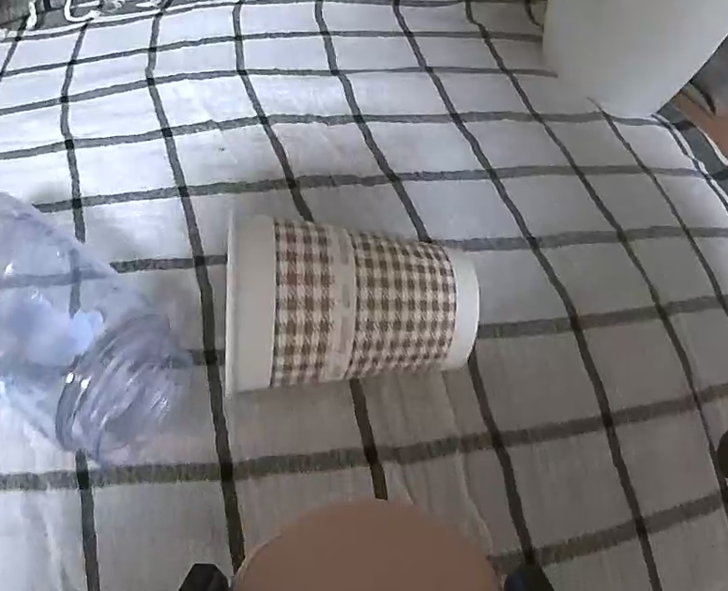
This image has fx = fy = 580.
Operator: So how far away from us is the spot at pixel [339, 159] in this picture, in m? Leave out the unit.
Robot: 0.324
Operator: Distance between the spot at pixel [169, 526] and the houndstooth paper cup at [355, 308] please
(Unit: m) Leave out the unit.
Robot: 0.112
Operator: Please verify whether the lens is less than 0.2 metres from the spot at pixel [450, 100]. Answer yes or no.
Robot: No
